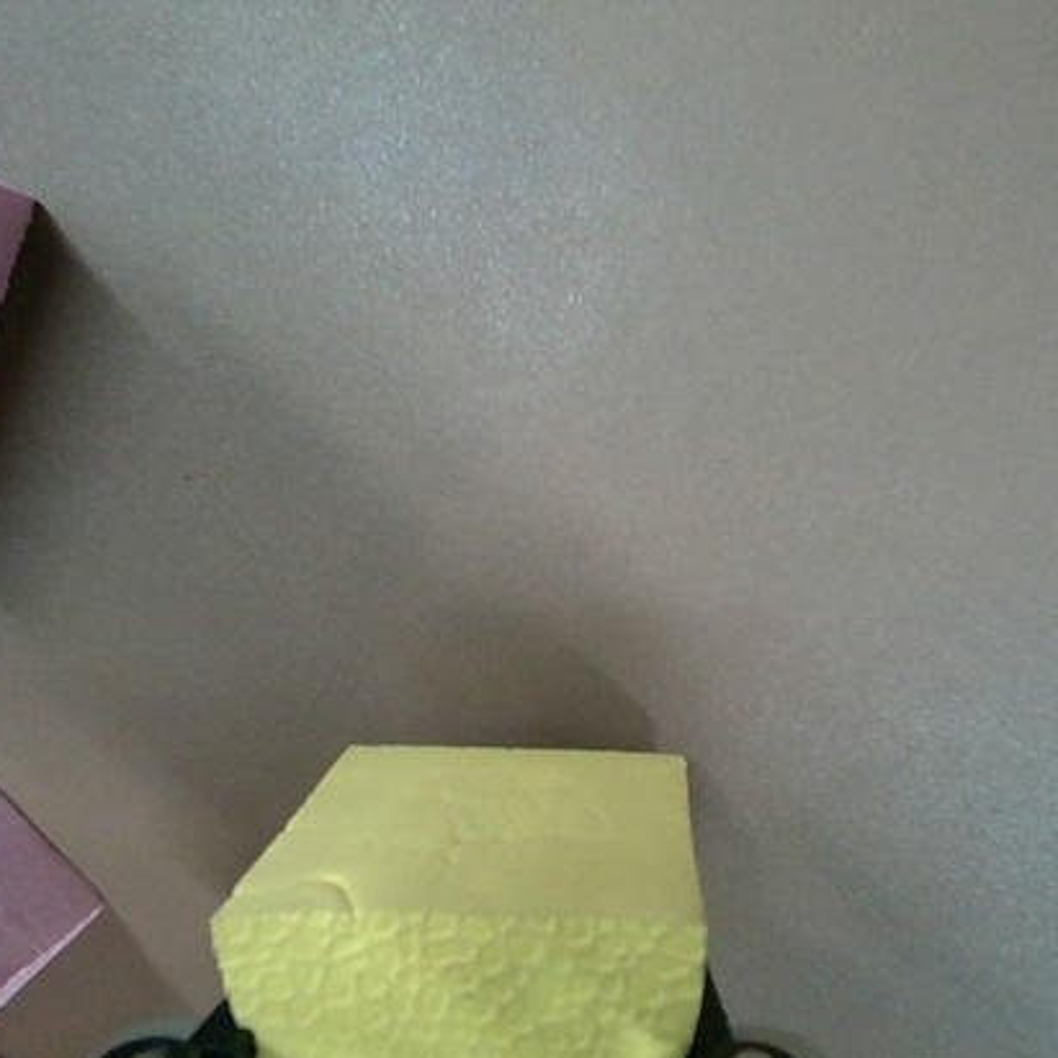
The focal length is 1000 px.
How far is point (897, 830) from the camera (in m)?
0.183
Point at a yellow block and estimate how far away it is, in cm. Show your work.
Position in the image: (459, 951)
Edges: (227, 991), (698, 991)
Size in the image = 698 - 227 = 471 px
Physical size ≈ 5.7 cm
Depth = focal length * physical size / size in the image = 1000 * 5.7 / 471 = 12.1 cm
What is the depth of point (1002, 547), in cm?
17.2
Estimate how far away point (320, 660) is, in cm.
18.8
